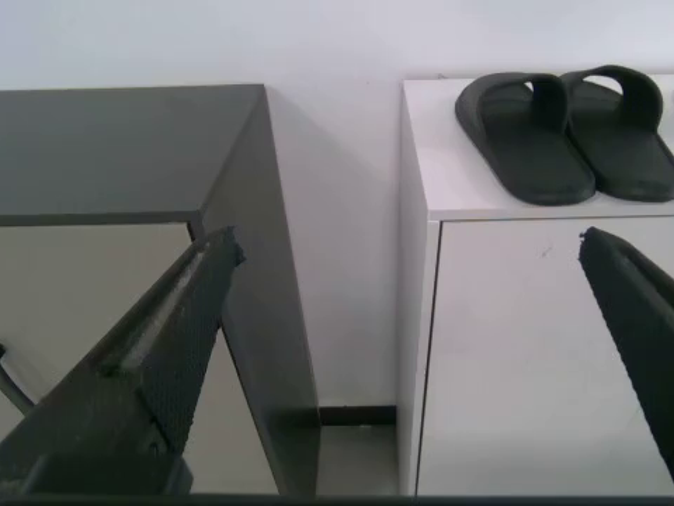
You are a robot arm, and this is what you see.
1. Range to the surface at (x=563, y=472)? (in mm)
513
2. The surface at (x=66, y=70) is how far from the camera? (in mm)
468
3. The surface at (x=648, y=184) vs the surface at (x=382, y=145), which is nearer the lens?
surface at (x=648, y=184)
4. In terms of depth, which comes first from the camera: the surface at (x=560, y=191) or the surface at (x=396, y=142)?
surface at (x=560, y=191)
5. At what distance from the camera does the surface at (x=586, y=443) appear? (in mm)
464
